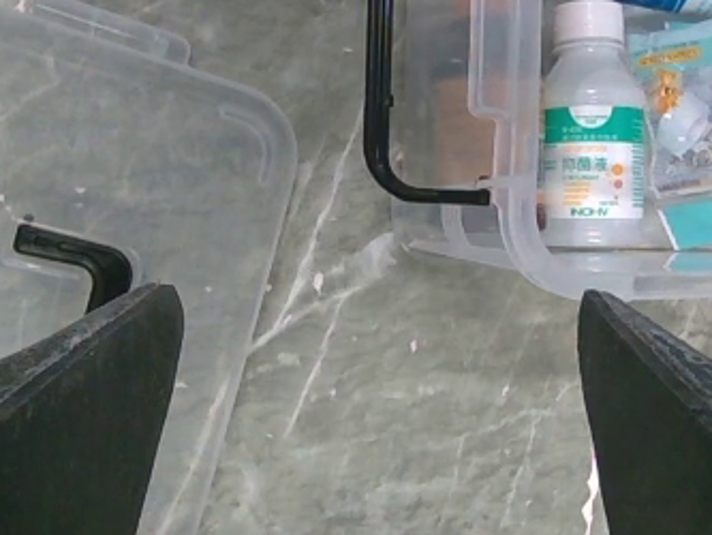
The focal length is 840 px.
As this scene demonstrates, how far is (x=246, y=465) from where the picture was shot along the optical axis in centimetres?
33.4

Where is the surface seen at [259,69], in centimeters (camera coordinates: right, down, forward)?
(-3.7, -7.8, 32.6)

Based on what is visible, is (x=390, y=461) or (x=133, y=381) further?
(x=390, y=461)

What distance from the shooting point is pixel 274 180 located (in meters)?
0.330

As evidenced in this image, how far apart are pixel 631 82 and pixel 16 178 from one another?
23.7cm

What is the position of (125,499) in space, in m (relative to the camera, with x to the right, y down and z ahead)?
(-0.036, 0.036, 0.138)

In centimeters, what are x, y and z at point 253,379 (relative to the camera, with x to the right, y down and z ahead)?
(-3.9, 4.3, 33.2)

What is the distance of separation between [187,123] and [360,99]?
0.070 m

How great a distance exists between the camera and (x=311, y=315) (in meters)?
0.337

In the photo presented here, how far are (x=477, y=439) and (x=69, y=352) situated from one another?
267 millimetres

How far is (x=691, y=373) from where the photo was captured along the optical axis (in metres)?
0.105

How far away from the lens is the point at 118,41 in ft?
1.020

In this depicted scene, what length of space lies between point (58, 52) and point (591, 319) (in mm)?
237

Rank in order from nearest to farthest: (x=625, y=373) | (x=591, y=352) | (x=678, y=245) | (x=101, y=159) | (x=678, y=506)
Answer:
1. (x=678, y=506)
2. (x=625, y=373)
3. (x=591, y=352)
4. (x=101, y=159)
5. (x=678, y=245)

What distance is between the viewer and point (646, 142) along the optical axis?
1.093 ft

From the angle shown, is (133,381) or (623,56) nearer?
(133,381)

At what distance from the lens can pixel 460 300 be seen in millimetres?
354

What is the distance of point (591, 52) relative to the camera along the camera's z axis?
326 millimetres

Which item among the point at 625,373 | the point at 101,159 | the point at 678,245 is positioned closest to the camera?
the point at 625,373

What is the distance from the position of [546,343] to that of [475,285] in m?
0.043

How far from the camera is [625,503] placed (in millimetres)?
122
